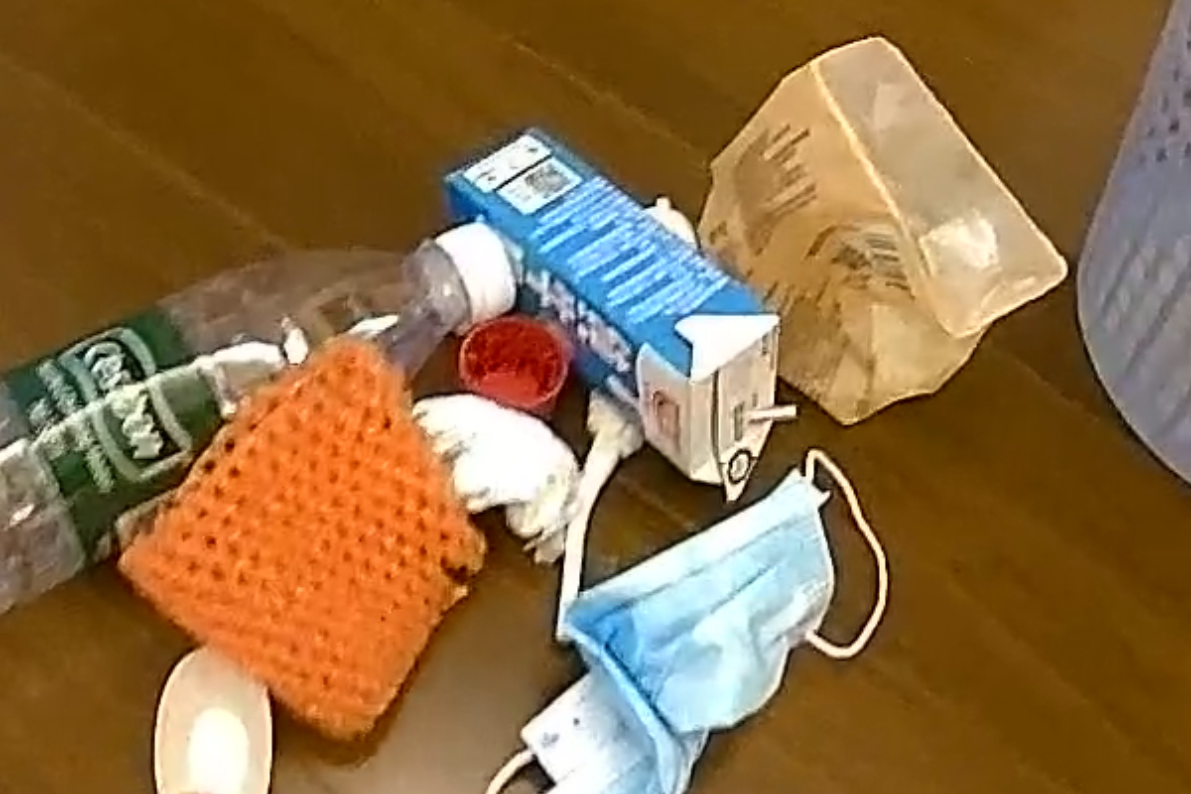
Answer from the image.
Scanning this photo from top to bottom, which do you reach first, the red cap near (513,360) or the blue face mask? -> the red cap
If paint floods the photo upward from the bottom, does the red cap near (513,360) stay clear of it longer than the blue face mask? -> yes
